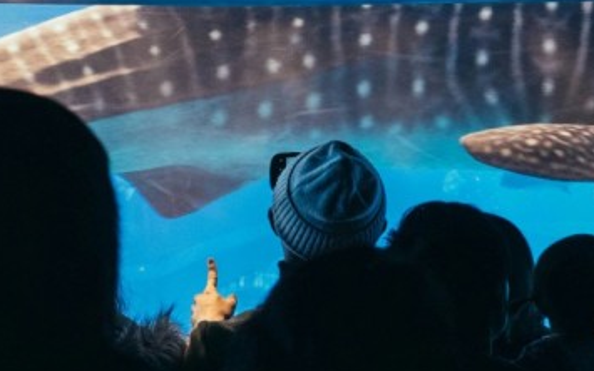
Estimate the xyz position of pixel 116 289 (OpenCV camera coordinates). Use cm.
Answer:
(-23, 13, 135)

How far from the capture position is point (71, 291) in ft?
4.17

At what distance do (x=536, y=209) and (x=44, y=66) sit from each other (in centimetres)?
459

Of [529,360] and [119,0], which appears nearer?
[529,360]

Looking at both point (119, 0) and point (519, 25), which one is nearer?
point (119, 0)

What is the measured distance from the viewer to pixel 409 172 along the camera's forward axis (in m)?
7.96

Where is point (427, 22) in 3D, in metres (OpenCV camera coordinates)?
(0.93, -1.16, 7.40)

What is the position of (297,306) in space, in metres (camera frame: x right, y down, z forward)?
(0.00, 0.18, 1.54)

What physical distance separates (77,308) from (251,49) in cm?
611

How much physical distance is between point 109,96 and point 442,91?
7.88 feet

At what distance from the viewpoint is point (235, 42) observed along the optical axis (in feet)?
23.8

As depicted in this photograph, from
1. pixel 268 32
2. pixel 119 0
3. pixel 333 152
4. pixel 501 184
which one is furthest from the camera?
pixel 501 184

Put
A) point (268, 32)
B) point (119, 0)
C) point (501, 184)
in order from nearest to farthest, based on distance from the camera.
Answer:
point (119, 0) < point (268, 32) < point (501, 184)

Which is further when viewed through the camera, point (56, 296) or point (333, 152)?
point (333, 152)

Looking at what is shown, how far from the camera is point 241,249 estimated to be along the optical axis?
8063 mm

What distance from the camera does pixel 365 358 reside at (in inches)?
58.8

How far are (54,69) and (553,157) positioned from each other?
3.31 metres

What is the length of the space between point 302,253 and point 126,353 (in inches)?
57.3

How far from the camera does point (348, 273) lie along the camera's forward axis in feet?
5.08

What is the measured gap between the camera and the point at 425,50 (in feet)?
24.5

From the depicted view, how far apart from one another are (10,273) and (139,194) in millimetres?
6189

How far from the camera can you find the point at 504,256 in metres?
2.31

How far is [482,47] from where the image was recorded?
7568 millimetres
